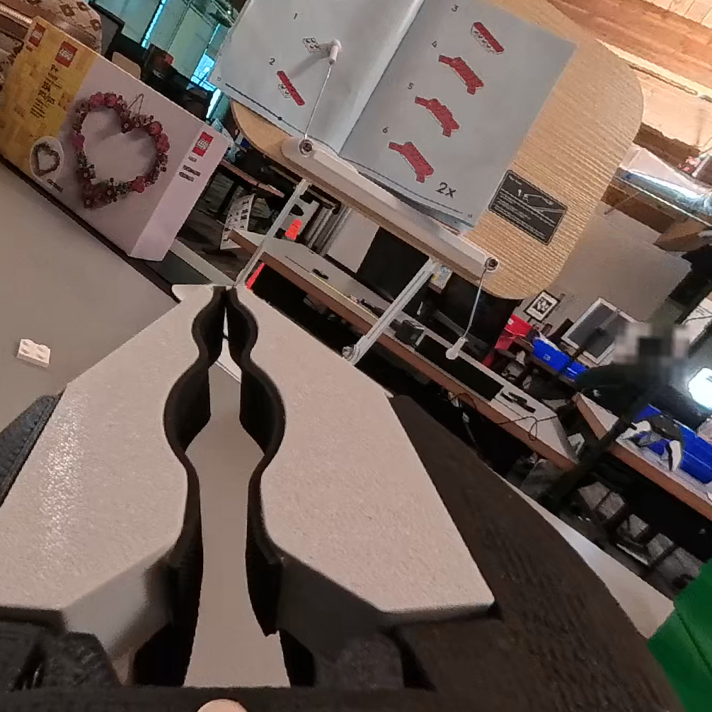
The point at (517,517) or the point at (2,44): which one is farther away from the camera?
point at (2,44)
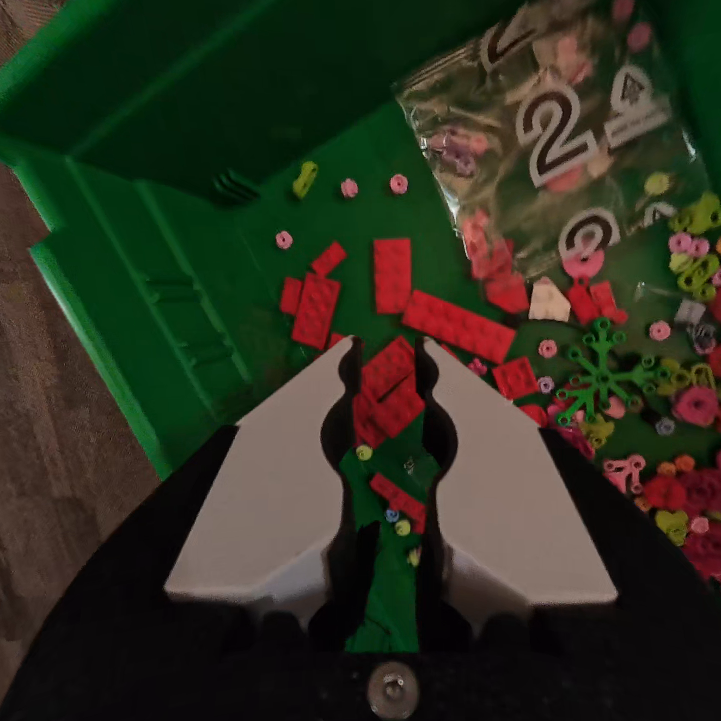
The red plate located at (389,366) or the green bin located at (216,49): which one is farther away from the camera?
red plate
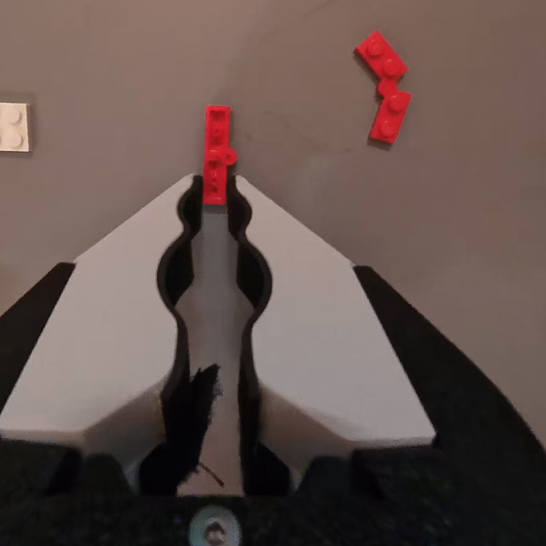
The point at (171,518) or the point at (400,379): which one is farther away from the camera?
point at (400,379)
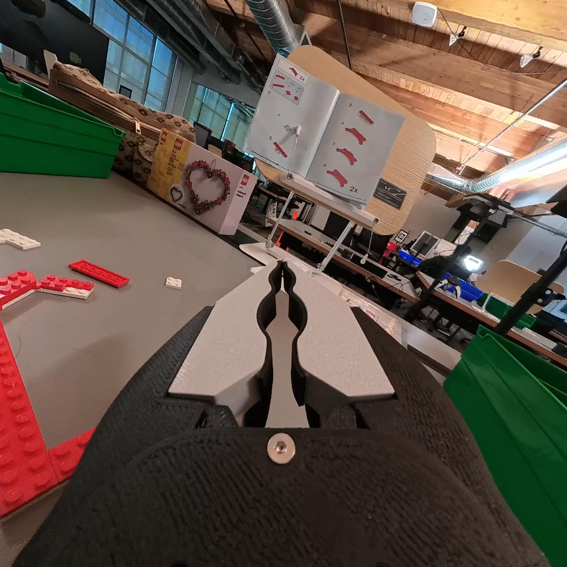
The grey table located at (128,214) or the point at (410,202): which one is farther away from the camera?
point at (410,202)
